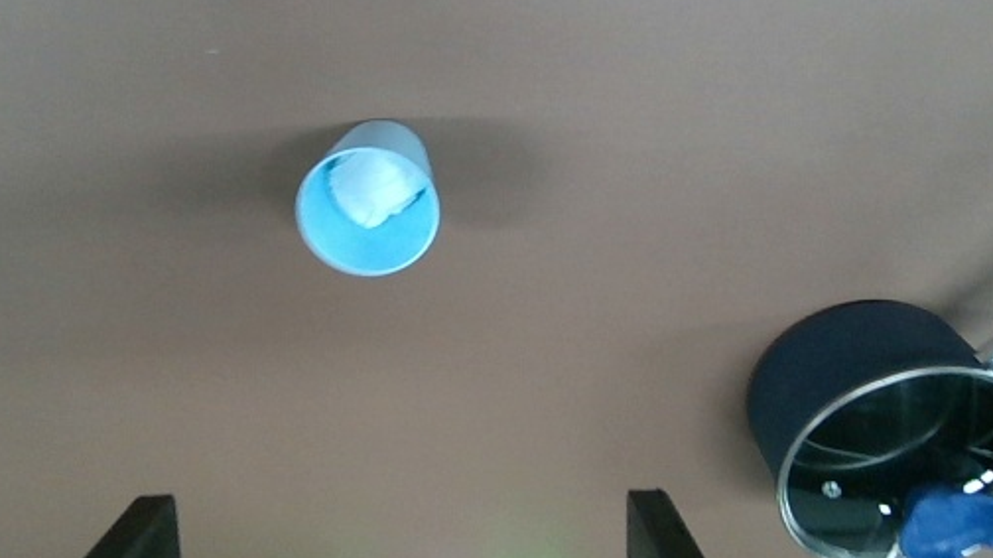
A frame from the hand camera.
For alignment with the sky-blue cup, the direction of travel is left.
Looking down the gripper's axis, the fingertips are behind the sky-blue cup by 0.28 metres.
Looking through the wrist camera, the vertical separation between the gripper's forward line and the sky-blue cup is 0.07 metres up.
